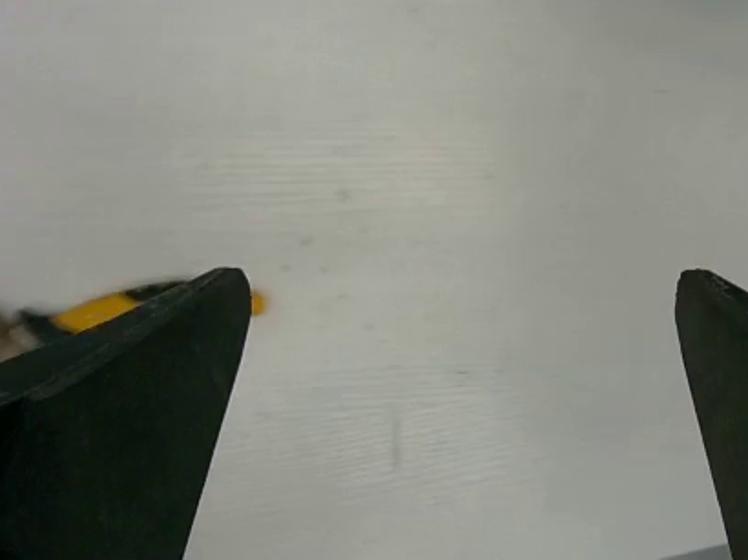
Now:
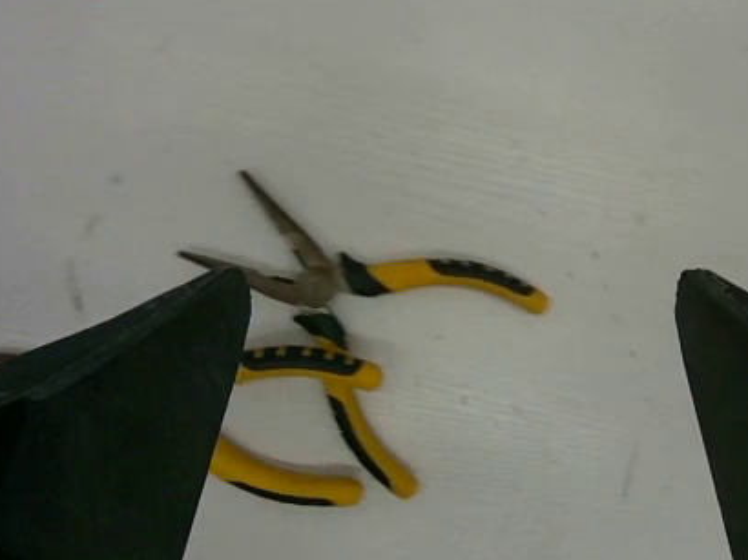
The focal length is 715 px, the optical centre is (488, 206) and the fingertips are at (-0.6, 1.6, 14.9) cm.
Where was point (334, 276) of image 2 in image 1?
[14, 336]
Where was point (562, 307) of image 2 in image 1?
[285, 301]
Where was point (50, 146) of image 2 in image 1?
out of view
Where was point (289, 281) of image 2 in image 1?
out of view
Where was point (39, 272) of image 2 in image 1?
out of view
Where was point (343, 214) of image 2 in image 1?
[15, 269]
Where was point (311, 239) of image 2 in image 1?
out of view
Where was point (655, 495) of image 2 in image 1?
[428, 454]
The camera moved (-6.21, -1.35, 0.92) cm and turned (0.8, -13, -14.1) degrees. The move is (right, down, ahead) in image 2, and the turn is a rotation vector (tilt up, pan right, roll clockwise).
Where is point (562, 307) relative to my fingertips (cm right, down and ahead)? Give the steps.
In image 1: (285, 301)
Lens distortion: small
With the camera's turn undone = (285, 301) rotated by (-0.8, 13, 14.1) degrees = (433, 276)
Shift in x = 433 - 562 = -129 px
Pixels from centre = 433 - 488 = -55 px
Depth = (focal length * move right - pixels from centre * move ahead) / shift = (715 * (-6.21) - (-55) * 0.92) / (-129) = (-4440.15 - (-50.6)) / (-129) = -4389.55 / (-129) = 34.0 cm
Right of the camera = (x - centre x) * depth / focal length = (562 - 488) * 34.0 / 715 = 3.5 cm
Down from the camera = (y - centre y) * depth / focal length = (307 - 206) * 34.0 / 715 = 4.8 cm
From the fingertips = (right, down, depth) - fingertips = (3.5, 4.8, 34.0) - (-0.6, 1.6, 14.9) = (4.1, 3.2, 19.1) cm
Would the fingertips close on that exact spot? no
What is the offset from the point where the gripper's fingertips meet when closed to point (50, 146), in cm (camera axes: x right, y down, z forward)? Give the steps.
In image 1: out of view, so can't triangulate
Depth by eye ≈ 29.7 cm
Right of the camera ≈ -18.4 cm
Down from the camera ≈ -2.5 cm
From the fingertips = (right, down, depth) - fingertips = (-18.4, -2.5, 29.7) - (-0.6, 1.6, 14.9) = (-17.8, -4.1, 14.8) cm
Would the fingertips close on that exact spot? no
